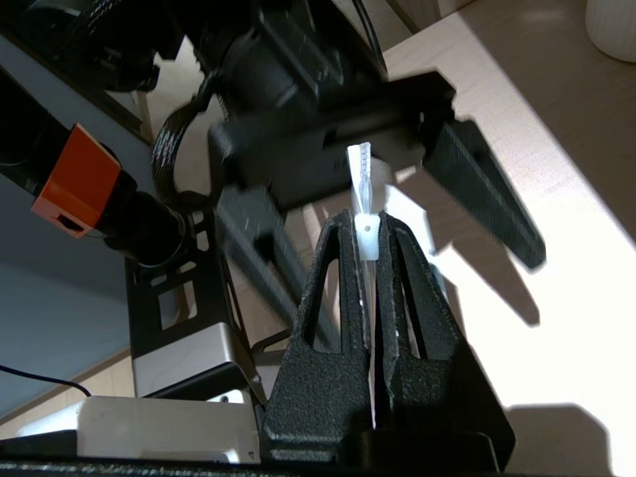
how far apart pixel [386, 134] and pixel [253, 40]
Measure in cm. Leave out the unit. 7.4
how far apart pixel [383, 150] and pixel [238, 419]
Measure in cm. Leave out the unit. 38.3
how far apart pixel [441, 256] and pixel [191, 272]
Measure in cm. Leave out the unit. 40.6
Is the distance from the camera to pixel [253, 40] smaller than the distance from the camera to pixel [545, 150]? Yes
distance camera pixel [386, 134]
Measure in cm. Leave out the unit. 18.6
